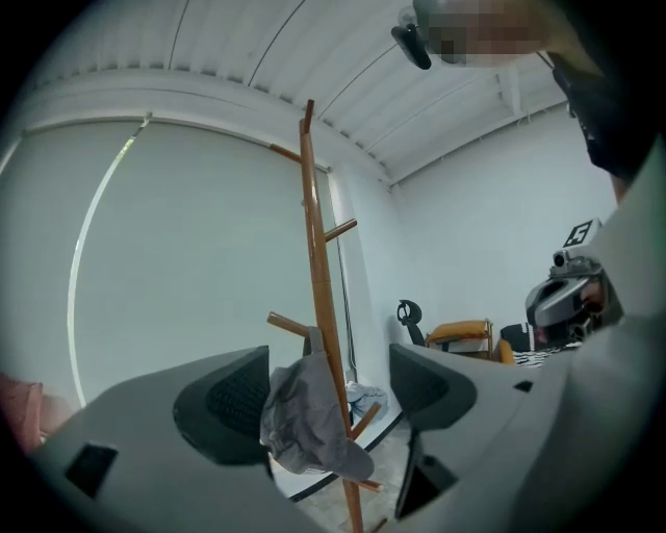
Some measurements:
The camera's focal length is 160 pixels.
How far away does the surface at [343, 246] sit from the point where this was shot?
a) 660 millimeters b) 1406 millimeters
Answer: b
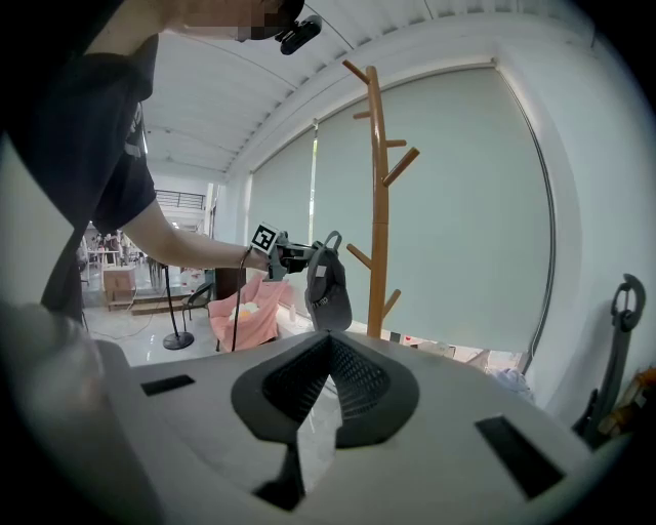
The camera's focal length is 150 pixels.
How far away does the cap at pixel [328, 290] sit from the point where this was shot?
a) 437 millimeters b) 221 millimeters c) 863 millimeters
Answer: a
